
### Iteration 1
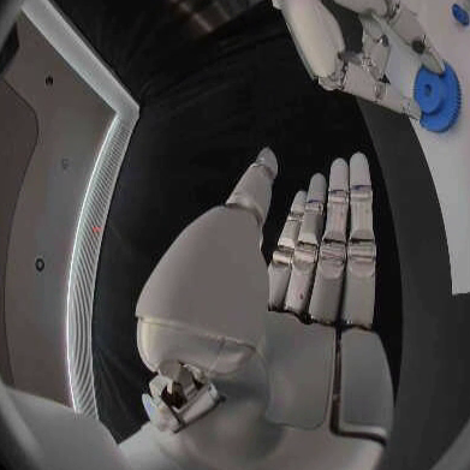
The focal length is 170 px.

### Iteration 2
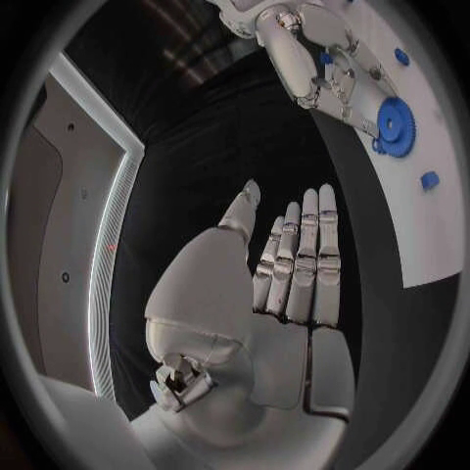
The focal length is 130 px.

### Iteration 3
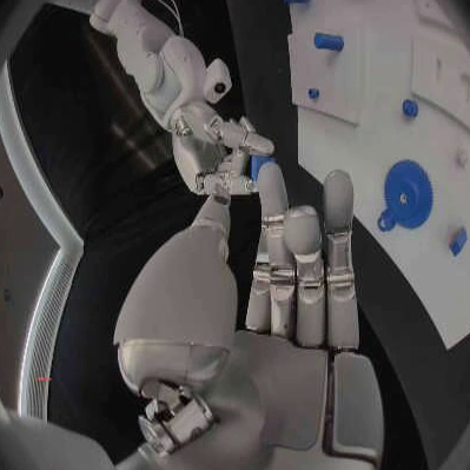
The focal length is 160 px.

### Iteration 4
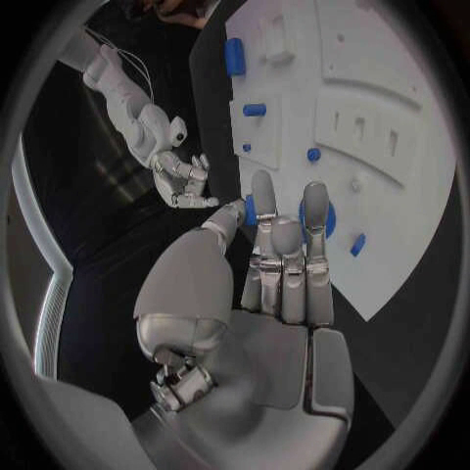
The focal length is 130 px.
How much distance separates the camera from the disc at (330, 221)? approximately 0.150 m
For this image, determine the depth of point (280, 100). approximately 0.148 m
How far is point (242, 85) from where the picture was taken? approximately 0.198 m
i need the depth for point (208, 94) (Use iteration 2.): approximately 1.124 m
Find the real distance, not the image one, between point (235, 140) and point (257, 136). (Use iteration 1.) approximately 0.119 m
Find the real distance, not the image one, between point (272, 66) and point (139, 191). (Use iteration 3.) approximately 1.486 m
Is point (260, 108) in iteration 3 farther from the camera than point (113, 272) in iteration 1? nope
